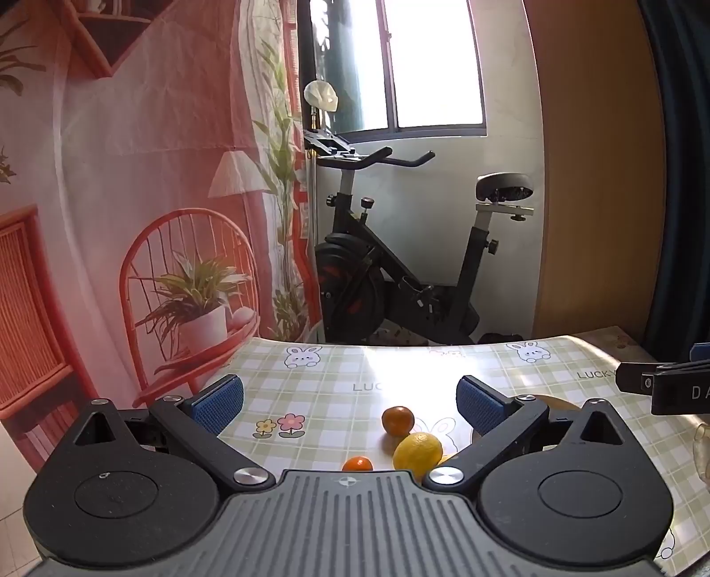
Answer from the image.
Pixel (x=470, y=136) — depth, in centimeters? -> 116.9
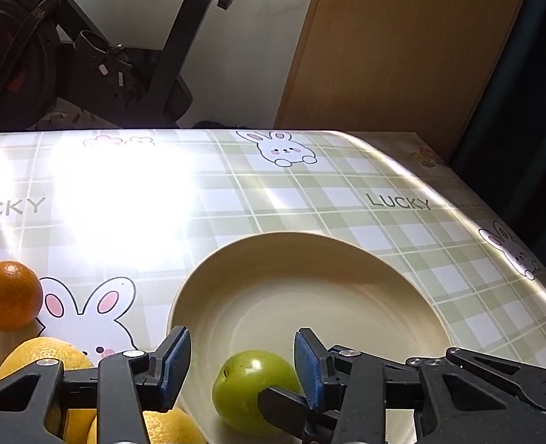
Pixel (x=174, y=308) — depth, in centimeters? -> 21.4
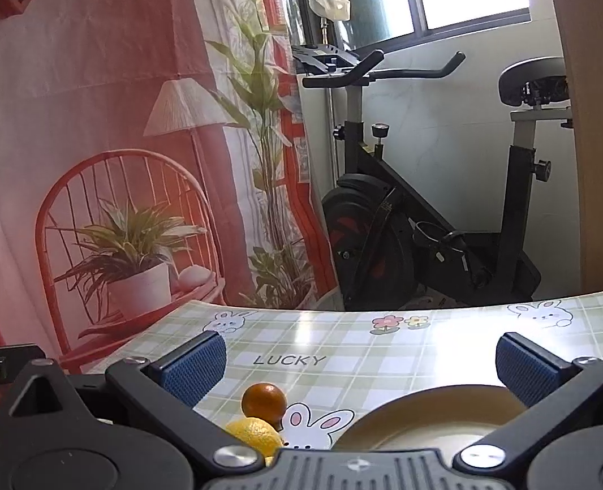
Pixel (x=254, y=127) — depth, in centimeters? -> 107.9
